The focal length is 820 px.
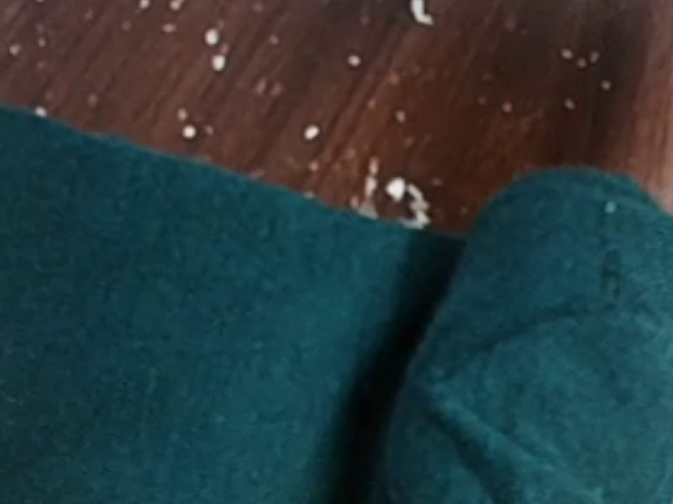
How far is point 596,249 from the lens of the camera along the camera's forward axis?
91mm

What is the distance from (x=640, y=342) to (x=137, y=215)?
0.240ft

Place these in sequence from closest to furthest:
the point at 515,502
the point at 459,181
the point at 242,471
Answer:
the point at 515,502 → the point at 242,471 → the point at 459,181

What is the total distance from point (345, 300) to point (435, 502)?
4.2 centimetres

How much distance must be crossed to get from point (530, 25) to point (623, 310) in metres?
0.084

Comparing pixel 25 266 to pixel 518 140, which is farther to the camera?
pixel 518 140

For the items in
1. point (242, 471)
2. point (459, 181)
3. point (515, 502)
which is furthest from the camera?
point (459, 181)

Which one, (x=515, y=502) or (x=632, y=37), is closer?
(x=515, y=502)

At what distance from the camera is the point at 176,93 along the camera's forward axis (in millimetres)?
143

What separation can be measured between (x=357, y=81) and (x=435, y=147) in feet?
0.062

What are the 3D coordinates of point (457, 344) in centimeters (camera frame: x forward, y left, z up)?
(9.0, -1.3, -1.0)

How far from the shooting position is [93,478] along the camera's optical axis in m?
0.105

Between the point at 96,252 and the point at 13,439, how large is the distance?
29 mm

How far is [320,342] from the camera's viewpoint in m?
0.115

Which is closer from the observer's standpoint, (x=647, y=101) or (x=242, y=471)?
(x=242, y=471)

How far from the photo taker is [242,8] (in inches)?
5.96

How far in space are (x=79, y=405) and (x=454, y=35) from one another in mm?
95

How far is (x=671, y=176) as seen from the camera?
0.463ft

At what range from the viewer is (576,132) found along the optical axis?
144 millimetres

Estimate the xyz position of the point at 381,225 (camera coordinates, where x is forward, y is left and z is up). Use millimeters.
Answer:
(122, -7, 4)

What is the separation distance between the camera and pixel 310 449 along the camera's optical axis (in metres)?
0.109

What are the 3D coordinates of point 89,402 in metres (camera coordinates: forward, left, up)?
(0.109, 0.034, -0.021)

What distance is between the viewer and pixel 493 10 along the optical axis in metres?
0.155
